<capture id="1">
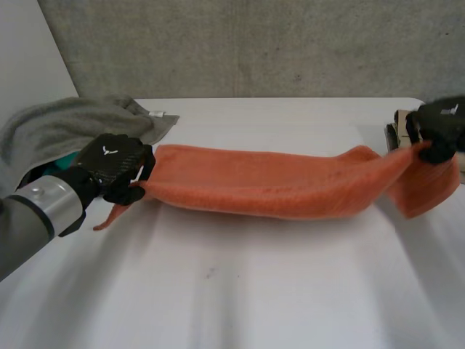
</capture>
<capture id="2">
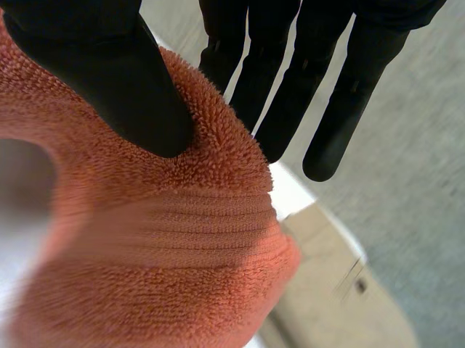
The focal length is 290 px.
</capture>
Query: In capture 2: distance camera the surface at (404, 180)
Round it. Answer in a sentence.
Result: From the lens, the surface at (404, 180) is about 22 inches away.
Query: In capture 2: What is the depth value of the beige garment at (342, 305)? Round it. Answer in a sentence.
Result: In camera coordinates, the beige garment at (342, 305) has a depth of 12 inches.
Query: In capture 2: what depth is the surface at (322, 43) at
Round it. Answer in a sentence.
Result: The surface at (322, 43) is at a depth of 5 inches.
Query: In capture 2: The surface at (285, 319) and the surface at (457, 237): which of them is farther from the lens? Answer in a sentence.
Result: Of the surface at (285, 319) and the surface at (457, 237), the more remote from the camera is the surface at (457, 237).
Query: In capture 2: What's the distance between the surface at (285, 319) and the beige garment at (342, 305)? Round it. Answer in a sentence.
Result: The segment joining the surface at (285, 319) and the beige garment at (342, 305) has a length of 3 inches.
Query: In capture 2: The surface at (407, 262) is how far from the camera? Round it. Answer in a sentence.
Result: The estimated depth of the surface at (407, 262) from the camera is 24 inches.
